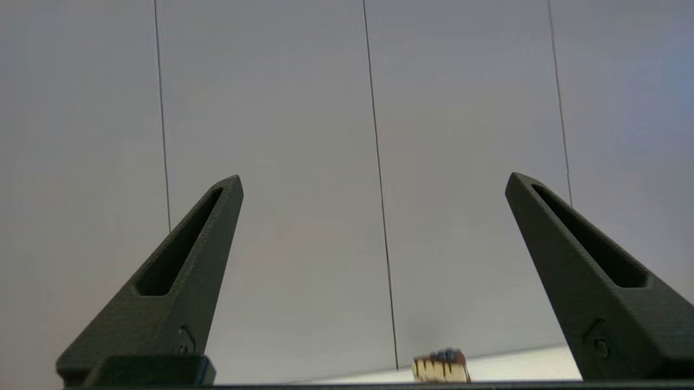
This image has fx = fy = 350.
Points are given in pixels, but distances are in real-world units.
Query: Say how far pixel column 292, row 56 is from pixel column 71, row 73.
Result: 370 mm
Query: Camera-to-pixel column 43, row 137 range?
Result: 579 mm
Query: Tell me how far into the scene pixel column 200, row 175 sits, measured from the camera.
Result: 615 mm
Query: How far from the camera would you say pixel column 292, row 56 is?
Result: 627 mm
